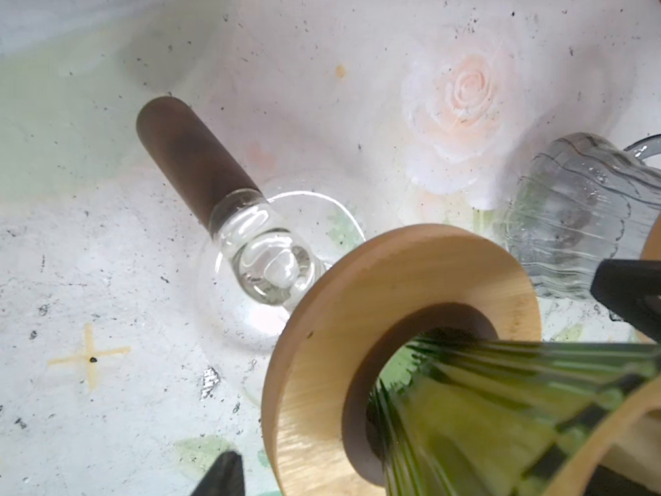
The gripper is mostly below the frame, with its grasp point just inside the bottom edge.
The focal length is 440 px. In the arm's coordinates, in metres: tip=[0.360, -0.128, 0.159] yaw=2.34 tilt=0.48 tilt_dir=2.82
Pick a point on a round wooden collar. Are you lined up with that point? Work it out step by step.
Round wooden collar: at (425, 278)
Where the gripper would land: (299, 405)
Gap right in the picture ≈ 0.039 m
Gap up in the picture ≈ 0.028 m
Picture right, in the arm's axes = (cos(yaw), sin(yaw)) = (cos(2.34), sin(2.34)) = (-0.696, 0.718)
Picture up, in the arm's axes = (-sin(yaw), cos(yaw)) = (-0.718, -0.696)
Move = gap right × picture right + gap up × picture up = 0.039 × (-0.696, 0.718) + 0.028 × (-0.718, -0.696) = (-0.047, 0.009) m
Target = tip + move = (0.360, -0.128) + (-0.047, 0.009) = (0.313, -0.119) m
Length of the move = √((-0.047)² + 0.009²) = 0.048 m
Lined up (within 0.02 m)? 0.048 ≥ 0.02, so no
